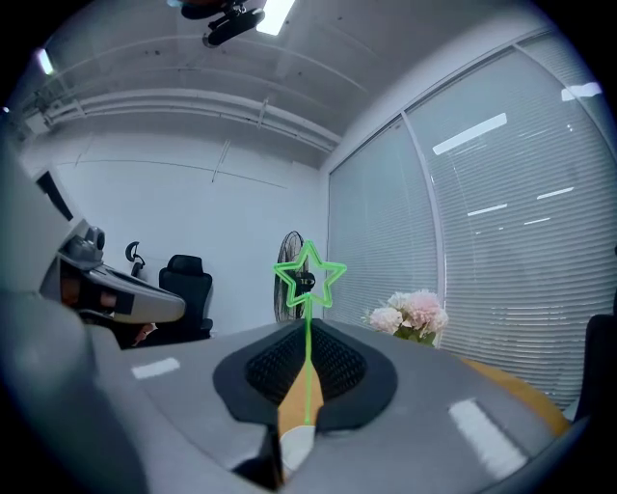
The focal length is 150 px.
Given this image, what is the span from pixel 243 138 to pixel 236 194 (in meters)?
0.932

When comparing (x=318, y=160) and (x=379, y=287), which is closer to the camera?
(x=379, y=287)

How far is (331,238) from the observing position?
1.607 metres

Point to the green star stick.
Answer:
(308, 386)

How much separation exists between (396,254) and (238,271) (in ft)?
4.730

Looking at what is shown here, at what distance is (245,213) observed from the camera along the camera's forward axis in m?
1.549

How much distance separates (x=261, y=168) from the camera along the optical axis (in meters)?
1.716

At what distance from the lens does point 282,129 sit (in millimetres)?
1478

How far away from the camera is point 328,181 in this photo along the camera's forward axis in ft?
5.865

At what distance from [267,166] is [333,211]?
3.498ft

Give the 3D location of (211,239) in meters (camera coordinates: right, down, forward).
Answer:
(-1.004, -0.079, 1.362)

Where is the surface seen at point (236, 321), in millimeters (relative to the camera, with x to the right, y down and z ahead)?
(-750, 783, 1352)

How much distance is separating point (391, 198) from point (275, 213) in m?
1.246

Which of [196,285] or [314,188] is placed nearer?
[196,285]

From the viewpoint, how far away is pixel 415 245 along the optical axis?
772 millimetres

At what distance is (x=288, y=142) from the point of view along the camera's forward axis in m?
1.979

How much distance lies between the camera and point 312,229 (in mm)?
1841
